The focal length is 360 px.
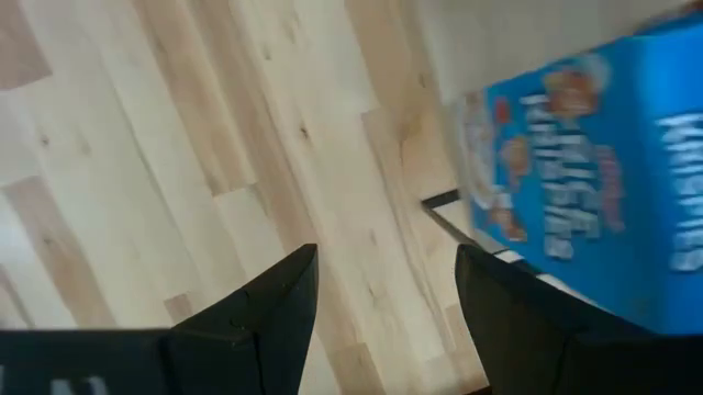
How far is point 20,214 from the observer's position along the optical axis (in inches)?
12.99

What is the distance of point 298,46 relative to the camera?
31.6 cm

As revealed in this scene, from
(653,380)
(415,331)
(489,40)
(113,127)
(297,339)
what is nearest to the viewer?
(653,380)

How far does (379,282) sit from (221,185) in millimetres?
183

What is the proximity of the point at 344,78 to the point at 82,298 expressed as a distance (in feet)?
1.10

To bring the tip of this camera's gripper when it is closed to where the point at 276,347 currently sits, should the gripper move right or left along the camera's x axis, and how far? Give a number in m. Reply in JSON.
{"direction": "left", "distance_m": 0.026}

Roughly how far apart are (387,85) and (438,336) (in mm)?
265

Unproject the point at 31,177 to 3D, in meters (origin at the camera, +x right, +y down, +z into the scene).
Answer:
(-0.300, -0.021, 0.324)

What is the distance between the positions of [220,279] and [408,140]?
0.23 meters

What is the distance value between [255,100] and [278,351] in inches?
11.47

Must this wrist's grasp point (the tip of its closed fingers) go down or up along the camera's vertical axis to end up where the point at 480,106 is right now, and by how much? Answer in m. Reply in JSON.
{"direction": "up", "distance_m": 0.068}

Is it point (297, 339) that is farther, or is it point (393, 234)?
point (393, 234)

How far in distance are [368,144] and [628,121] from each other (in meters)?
0.23

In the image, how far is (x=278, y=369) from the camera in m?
0.07

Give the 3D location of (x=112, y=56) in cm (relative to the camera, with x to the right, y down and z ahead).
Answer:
(-21.4, -12.7, 30.9)

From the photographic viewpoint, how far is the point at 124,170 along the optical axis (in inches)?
12.91

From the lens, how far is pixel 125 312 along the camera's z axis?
35.4cm

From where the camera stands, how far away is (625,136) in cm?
11.9

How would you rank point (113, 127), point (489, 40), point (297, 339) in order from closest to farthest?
1. point (297, 339)
2. point (489, 40)
3. point (113, 127)

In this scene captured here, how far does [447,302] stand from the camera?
0.37 meters

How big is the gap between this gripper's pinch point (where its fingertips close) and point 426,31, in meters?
0.13

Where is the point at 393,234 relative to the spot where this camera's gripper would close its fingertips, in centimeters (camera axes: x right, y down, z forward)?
(2.8, 1.6, 24.5)

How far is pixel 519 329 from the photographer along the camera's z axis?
0.07 m

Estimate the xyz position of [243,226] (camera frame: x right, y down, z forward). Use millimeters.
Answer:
(-109, 26, 344)

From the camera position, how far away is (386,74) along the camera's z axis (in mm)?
325

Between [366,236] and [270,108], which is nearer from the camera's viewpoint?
[270,108]

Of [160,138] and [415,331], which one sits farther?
[415,331]
